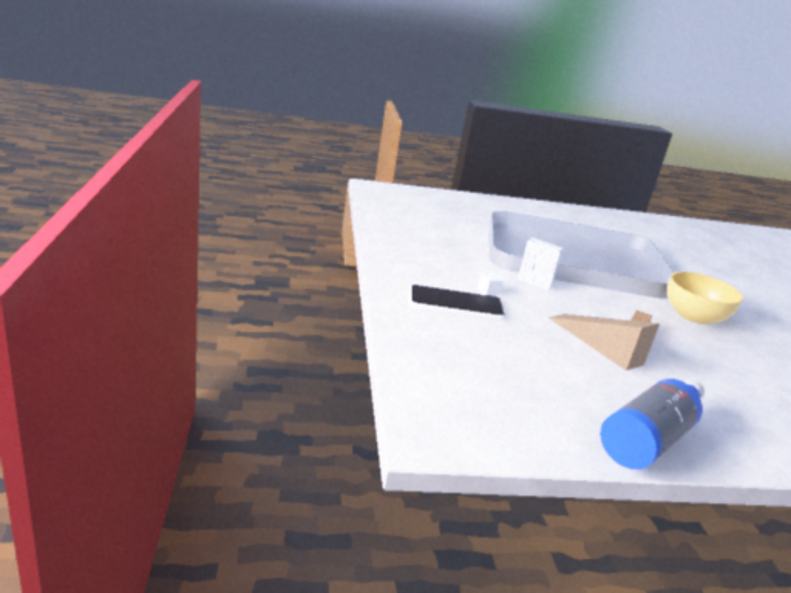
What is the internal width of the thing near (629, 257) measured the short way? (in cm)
25.9
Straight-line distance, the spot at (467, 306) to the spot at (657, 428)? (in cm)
38.9
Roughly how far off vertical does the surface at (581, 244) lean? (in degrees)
89
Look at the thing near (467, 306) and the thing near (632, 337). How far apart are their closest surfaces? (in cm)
7.5
